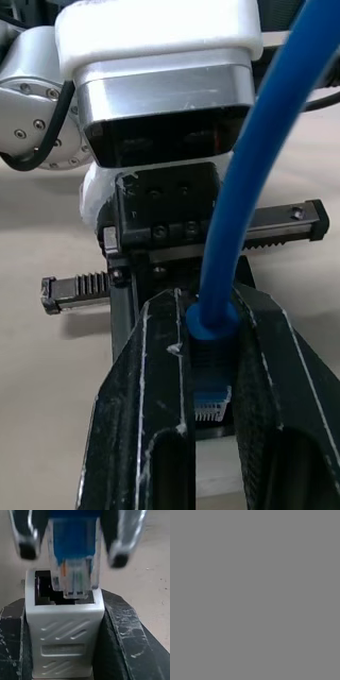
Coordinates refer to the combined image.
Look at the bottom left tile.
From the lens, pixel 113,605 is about 3 in away.
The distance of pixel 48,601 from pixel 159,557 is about 3 in.
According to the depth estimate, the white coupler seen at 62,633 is 3 in from the camera.
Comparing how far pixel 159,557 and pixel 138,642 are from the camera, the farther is pixel 159,557.
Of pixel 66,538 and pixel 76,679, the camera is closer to pixel 66,538.
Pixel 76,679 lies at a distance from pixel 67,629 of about 1 in.
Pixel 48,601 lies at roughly 3 in from the camera.
